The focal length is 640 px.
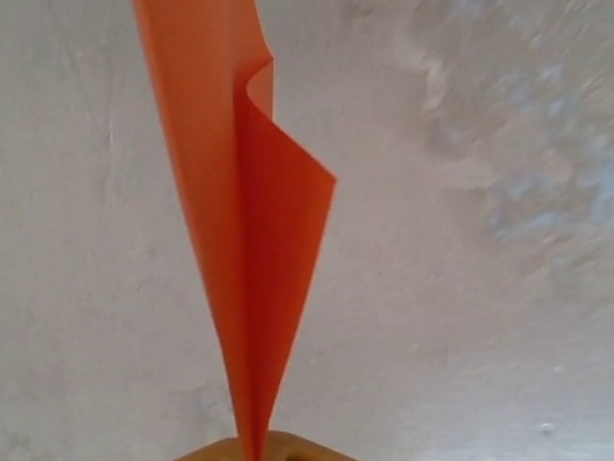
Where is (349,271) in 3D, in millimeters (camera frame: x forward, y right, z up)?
(215, 14, -14)

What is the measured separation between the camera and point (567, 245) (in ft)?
0.65

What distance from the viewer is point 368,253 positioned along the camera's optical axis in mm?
213

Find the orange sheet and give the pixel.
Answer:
[238,204]

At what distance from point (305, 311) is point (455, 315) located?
0.05m

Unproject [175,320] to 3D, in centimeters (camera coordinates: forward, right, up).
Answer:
(23.5, -5.0, -3.4)

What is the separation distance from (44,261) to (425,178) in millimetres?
151

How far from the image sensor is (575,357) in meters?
0.20

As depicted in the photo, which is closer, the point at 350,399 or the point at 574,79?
the point at 574,79

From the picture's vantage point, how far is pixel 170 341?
0.24 metres

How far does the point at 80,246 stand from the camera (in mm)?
241

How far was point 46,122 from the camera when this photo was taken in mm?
236

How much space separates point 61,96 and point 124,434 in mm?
135

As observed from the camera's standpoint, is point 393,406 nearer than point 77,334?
Yes

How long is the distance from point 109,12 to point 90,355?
0.13m

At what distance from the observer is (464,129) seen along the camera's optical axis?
0.20m

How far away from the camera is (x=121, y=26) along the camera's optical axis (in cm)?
22.2

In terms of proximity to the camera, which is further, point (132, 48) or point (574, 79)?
point (132, 48)
